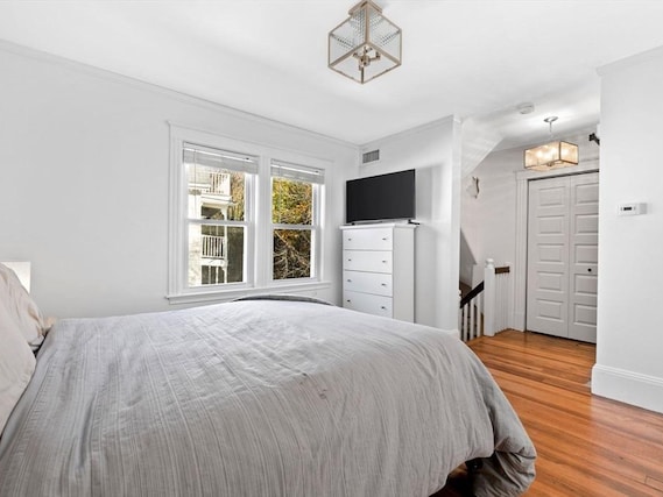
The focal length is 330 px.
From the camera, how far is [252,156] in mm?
3474

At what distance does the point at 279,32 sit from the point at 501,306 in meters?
4.30

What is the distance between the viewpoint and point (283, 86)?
9.30 feet

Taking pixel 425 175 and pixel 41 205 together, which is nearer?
pixel 41 205

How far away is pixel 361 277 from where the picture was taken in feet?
12.7

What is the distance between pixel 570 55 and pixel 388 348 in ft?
8.64

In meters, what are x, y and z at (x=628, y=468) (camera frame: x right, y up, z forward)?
(1.50, -1.12, 1.74)

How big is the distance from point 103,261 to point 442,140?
11.4 ft

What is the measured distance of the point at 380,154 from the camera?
4264 mm

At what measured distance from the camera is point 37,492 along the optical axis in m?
0.57

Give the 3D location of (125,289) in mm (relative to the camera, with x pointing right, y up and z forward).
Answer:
(-1706, -337, 2636)

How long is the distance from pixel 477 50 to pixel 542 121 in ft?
6.32

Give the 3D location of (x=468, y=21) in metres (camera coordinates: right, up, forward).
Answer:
(0.84, 1.40, 2.07)

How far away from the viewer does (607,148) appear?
2.67 meters

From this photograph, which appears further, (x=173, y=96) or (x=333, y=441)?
(x=173, y=96)

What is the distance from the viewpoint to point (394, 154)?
412 centimetres

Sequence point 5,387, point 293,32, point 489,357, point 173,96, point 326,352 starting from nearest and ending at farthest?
point 5,387
point 326,352
point 293,32
point 173,96
point 489,357

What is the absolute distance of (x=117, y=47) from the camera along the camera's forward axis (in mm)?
2247

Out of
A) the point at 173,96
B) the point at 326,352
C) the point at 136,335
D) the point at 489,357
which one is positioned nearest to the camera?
the point at 326,352

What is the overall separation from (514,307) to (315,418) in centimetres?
465

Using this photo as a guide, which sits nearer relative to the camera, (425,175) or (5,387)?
(5,387)

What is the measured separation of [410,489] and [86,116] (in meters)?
3.14

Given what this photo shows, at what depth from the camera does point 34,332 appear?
52.1 inches
